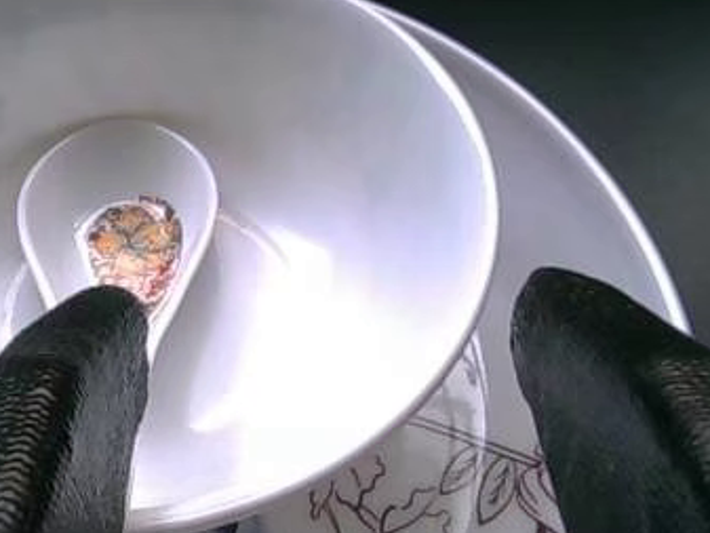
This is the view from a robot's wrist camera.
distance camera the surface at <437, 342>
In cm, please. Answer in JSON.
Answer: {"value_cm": 12.8}
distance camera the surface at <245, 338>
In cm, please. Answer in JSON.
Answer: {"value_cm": 16.5}
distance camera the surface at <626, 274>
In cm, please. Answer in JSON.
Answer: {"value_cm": 16.4}
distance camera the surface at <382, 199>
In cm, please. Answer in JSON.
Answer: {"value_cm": 16.1}
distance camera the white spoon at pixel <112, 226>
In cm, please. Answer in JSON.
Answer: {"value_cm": 16.9}
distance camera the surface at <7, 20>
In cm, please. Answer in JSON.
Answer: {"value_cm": 15.4}
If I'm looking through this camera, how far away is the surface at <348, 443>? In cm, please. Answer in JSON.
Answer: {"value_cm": 11.2}
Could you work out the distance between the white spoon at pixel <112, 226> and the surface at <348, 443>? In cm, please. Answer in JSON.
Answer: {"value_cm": 8.1}
